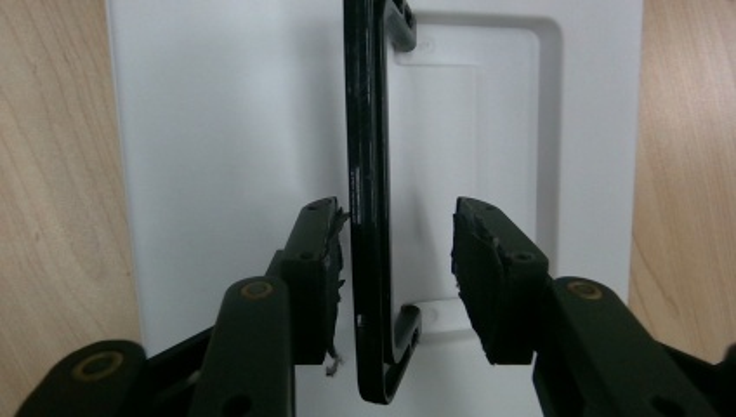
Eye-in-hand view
[request] I want to know how far pixel (x=18, y=176) is from the camera. Report lengths in cm.
[reply] The estimated depth of pixel (x=18, y=176) from the camera is 12.9 centimetres.
[request] which one is more distant pixel (x=37, y=270) or the handle near (x=365, y=174)
[reply] Looking at pixel (x=37, y=270) and the handle near (x=365, y=174), the one further back is pixel (x=37, y=270).
[request] Pixel (x=169, y=54) or pixel (x=528, y=383): which one is nearer the camera?
[reply] In the comparison between pixel (x=169, y=54) and pixel (x=528, y=383), the closer to the camera is pixel (x=169, y=54).
[request] distance camera pixel (x=686, y=337)
Report lengths in cm.
[reply] Pixel (x=686, y=337) is at a depth of 18.6 centimetres.
[request] how far away is pixel (x=223, y=54) from the camera in this shot
Report lengths in cm.
[reply] Pixel (x=223, y=54) has a depth from the camera of 11.1 centimetres.
